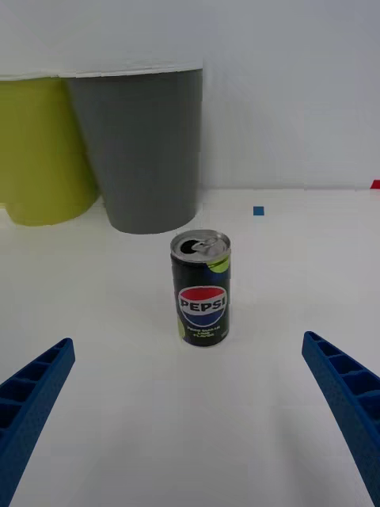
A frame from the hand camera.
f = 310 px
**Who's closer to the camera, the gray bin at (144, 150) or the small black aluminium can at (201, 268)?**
The small black aluminium can

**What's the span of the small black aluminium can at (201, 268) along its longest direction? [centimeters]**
11.1 cm

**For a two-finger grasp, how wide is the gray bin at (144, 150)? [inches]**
6.4 in

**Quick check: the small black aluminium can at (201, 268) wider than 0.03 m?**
Yes

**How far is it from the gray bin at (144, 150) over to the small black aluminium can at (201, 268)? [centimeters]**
23.6 cm

